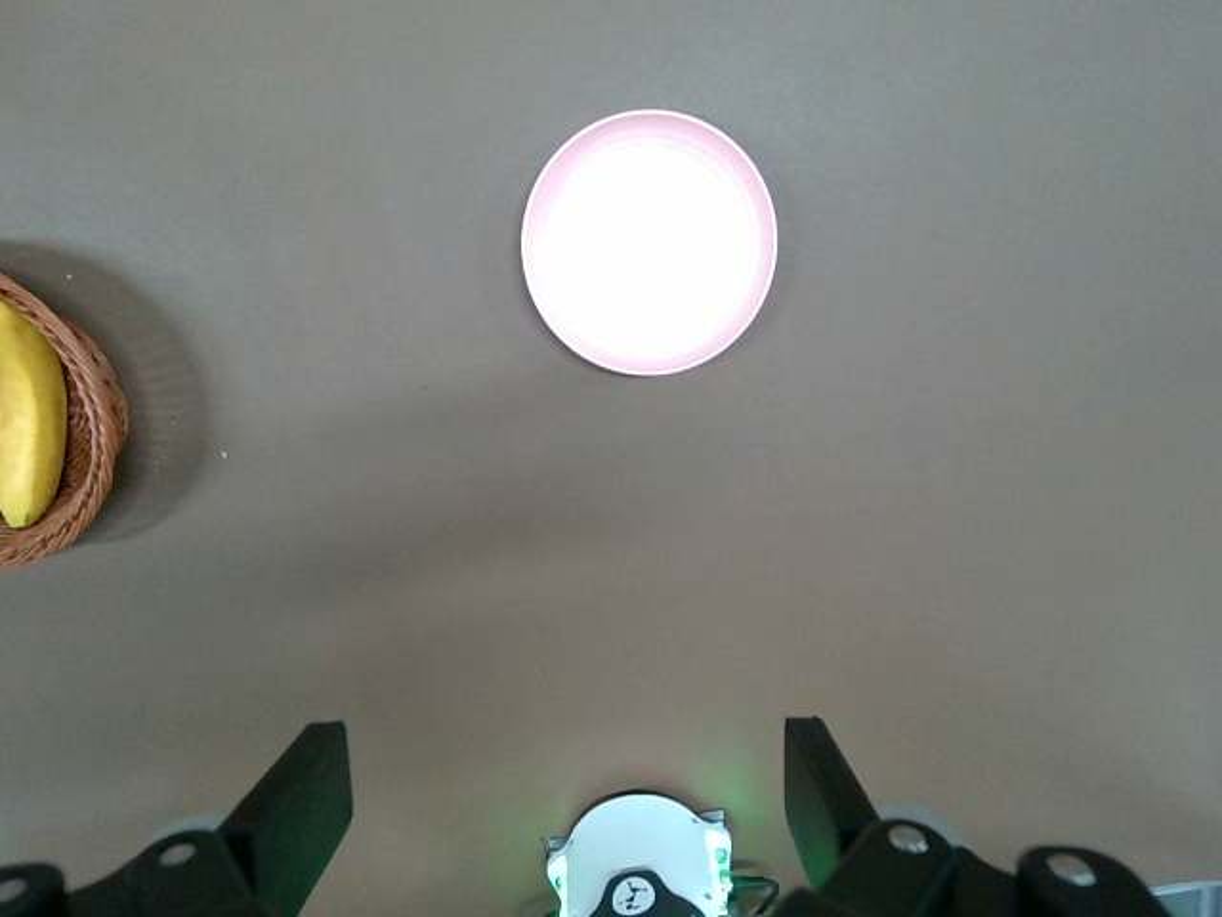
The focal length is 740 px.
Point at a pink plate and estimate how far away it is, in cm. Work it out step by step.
Location: (652, 218)
Endpoints: (649, 111), (649, 375)
Span in pixels = 375 - 111 = 264 px
Actual span ≈ 19.7 cm
Distance = focal length × actual span / span in pixels = 740 × 19.7 / 264 = 55.2 cm
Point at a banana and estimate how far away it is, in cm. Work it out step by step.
Location: (31, 373)
Endpoints: (33, 325), (33, 522)
Span in pixels = 522 - 325 = 197 px
Actual span ≈ 15.6 cm
Distance = focal length × actual span / span in pixels = 740 × 15.6 / 197 = 58.6 cm
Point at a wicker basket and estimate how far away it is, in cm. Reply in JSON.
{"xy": [96, 396], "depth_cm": 54.0}
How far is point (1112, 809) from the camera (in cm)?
75.4
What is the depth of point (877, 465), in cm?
64.3
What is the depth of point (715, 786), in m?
0.734
